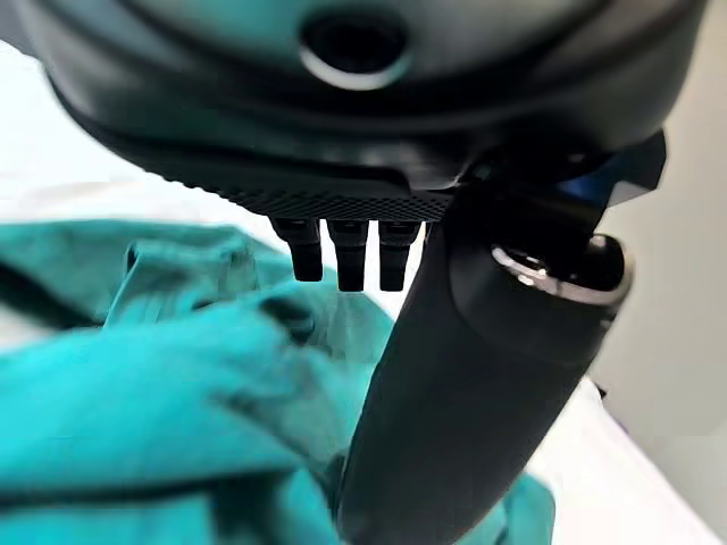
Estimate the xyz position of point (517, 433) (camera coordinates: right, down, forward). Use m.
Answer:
(0.024, 0.026, 0.061)

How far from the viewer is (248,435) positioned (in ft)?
0.31

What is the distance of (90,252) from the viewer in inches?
6.07

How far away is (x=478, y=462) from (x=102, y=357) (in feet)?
0.36

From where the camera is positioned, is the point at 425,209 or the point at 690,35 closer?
the point at 690,35

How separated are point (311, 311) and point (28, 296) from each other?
4.62 inches

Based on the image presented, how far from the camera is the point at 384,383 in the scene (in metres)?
0.07

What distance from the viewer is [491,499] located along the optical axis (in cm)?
7.2

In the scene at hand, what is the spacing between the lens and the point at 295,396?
11.4 centimetres

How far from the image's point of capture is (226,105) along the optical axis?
0.05 m

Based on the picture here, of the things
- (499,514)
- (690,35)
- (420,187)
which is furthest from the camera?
(499,514)

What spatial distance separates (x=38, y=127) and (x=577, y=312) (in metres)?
0.45

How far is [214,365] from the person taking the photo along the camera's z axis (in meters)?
0.11

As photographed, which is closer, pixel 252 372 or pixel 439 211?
pixel 439 211

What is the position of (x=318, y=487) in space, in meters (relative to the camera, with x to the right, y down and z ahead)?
(-0.018, 0.058, 0.099)

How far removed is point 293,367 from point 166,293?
68 millimetres

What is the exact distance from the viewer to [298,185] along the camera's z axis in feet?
0.21

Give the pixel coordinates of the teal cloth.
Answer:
(138, 396)
